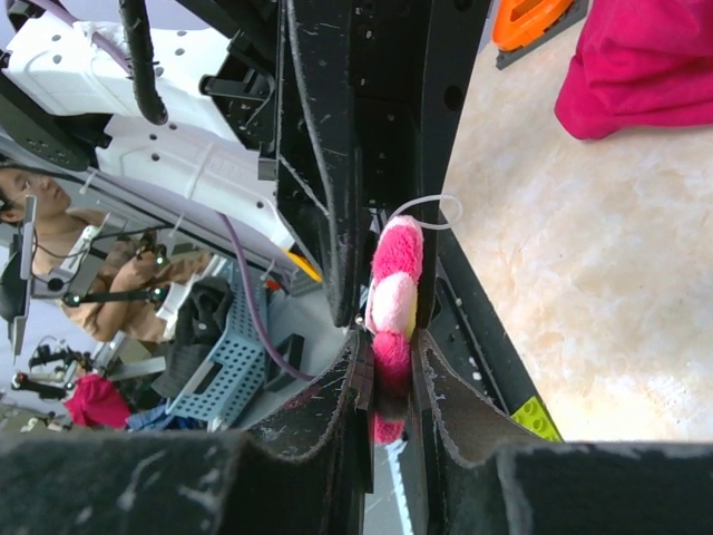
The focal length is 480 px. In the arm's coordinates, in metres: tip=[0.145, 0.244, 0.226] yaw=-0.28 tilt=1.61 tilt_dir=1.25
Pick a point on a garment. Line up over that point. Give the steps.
Garment: at (682, 61)
Going straight down, the gripper lands at: (702, 494)
Error right in the image ≈ 0.117 m, after correcting for the viewing angle (in raw pixels, the point is left of the landing spot)
Error up in the image ≈ 0.265 m
Image right, in the arm's axes = (cos(yaw), sin(yaw)) = (cos(-0.28), sin(-0.28)) = (0.961, -0.276)
Image up, in the arm's axes = (-sin(yaw), cos(yaw)) = (0.276, 0.961)
Move = error right × image right + error up × image up = 0.117 × (0.961, -0.276) + 0.265 × (0.276, 0.961) = (0.186, 0.222) m
Target = tip + move = (0.145, 0.244) + (0.186, 0.222) = (0.331, 0.466) m
Distance to move = √(0.186² + 0.222²) = 0.290 m
Lined up before the move (within 0.02 m)? 0.290 ≥ 0.02, so no
